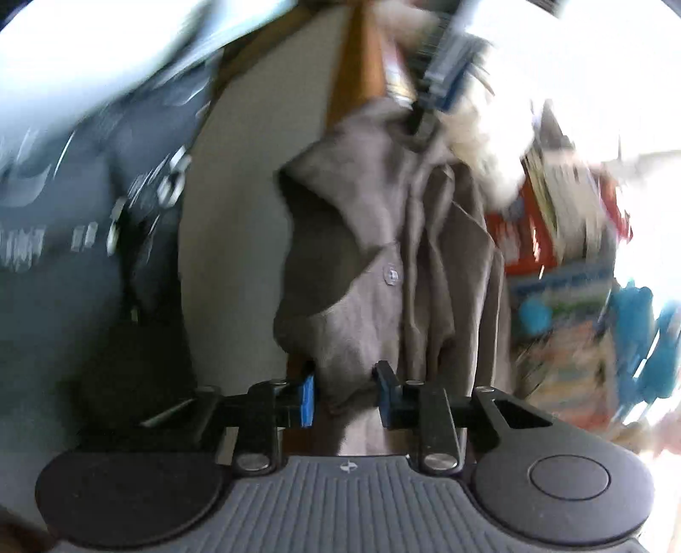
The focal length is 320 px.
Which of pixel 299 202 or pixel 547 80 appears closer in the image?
pixel 299 202

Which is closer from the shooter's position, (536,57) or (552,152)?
(536,57)

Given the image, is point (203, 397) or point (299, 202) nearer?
point (203, 397)

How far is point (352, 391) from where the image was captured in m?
0.125

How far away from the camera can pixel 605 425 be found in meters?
0.473

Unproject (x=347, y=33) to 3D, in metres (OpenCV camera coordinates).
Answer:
(0.001, -0.389, 0.353)

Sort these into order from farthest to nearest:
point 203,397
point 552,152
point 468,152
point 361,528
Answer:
1. point 552,152
2. point 468,152
3. point 203,397
4. point 361,528

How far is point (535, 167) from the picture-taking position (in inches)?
24.98

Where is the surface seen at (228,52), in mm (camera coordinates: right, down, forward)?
(-355, -733, 699)

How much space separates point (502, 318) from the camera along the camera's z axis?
18.64 inches

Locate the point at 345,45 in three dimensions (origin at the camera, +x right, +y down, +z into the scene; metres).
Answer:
(-0.002, -0.342, 0.335)

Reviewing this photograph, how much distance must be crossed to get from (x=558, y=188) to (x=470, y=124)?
14.02 inches

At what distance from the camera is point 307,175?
17.0 cm

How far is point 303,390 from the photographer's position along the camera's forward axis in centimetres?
9.6

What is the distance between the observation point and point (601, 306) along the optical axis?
55.1 centimetres

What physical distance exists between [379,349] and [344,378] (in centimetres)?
3.1

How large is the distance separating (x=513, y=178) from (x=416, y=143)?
400 mm

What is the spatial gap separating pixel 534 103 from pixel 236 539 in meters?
0.923

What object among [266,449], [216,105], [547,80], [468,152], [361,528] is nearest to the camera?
[361,528]

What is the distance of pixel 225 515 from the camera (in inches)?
1.59

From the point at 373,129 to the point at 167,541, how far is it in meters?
0.263

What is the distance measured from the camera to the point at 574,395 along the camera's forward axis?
55.2cm

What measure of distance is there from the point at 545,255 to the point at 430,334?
594 millimetres
